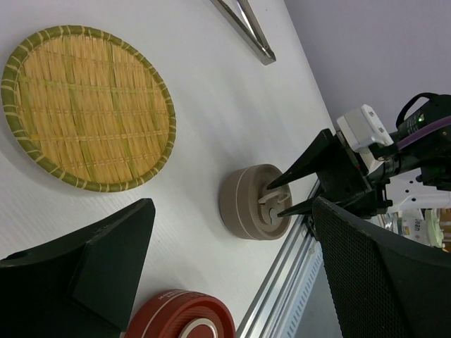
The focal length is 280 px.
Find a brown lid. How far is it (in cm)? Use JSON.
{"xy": [176, 313], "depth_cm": 27.1}
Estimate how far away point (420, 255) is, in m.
0.072
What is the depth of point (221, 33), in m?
0.490
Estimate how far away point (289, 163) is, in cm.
59.8
